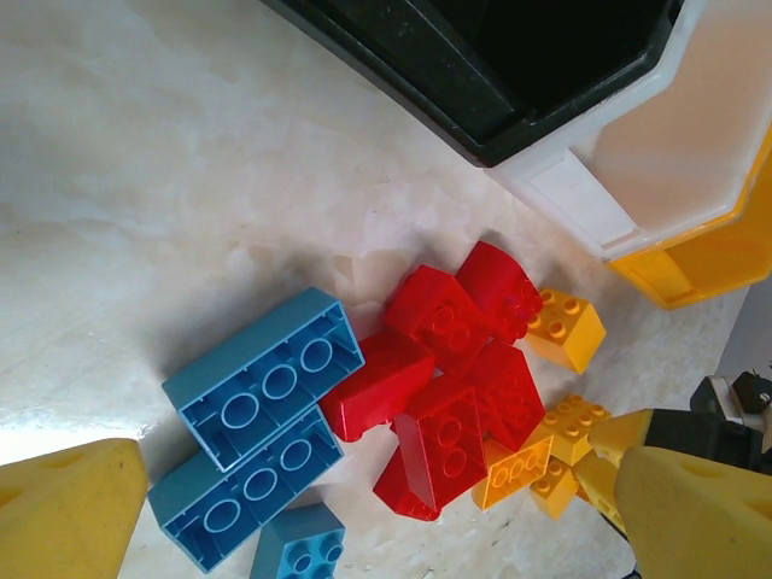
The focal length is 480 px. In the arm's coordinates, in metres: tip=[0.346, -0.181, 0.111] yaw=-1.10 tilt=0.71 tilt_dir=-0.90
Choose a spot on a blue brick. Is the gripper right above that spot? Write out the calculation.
Blue brick: pixel (247, 389)
Going straight down, the gripper lands at: (201, 322)
Offset right in the picture ≈ 0.006 m
Offset up in the picture ≈ -0.020 m
Picture right, in the arm's axes = (cos(yaw), sin(yaw)) = (cos(-1.10), sin(-1.10)) = (0.454, -0.891)
Picture up, in the arm's axes = (-sin(yaw), cos(yaw)) = (0.891, 0.454)
Move = offset right × picture right + offset up × picture up = 0.006 × (0.454, -0.891) + (-0.020) × (0.891, 0.454) = (-0.015, -0.014) m
Goal = tip + move = (0.346, -0.181) + (-0.015, -0.014) = (0.331, -0.195) m
Distance to move = √((-0.015)² + (-0.014)²) = 0.021 m
Lined up (within 0.02 m)? 0.021 ≥ 0.02, so no
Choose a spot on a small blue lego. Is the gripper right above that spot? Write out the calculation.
Small blue lego: pixel (302, 543)
Going straight down, the gripper lands at: (201, 322)
Offset right in the picture ≈ 0.024 m
Offset up in the picture ≈ -0.101 m
Picture right, in the arm's axes = (cos(yaw), sin(yaw)) = (cos(-1.10), sin(-1.10)) = (0.454, -0.891)
Picture up, in the arm's axes = (-sin(yaw), cos(yaw)) = (0.891, 0.454)
Move = offset right × picture right + offset up × picture up = 0.024 × (0.454, -0.891) + (-0.101) × (0.891, 0.454) = (-0.079, -0.067) m
Goal = tip + move = (0.346, -0.181) + (-0.079, -0.067) = (0.267, -0.248) m
Distance to move = √((-0.079)² + (-0.067)²) = 0.104 m
Lined up (within 0.02 m)? 0.104 ≥ 0.02, so no
